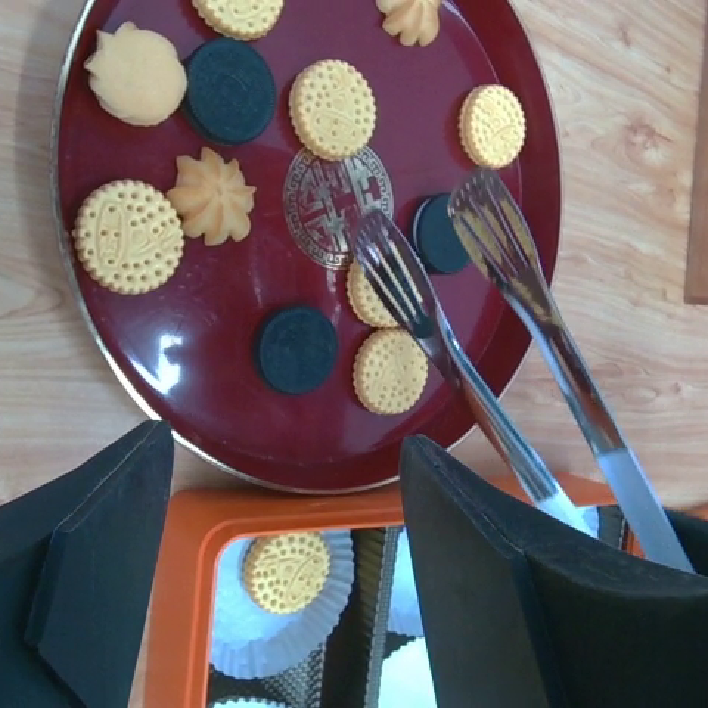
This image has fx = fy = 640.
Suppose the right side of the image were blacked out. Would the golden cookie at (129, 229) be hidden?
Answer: No.
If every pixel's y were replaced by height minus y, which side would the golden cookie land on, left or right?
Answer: Left.
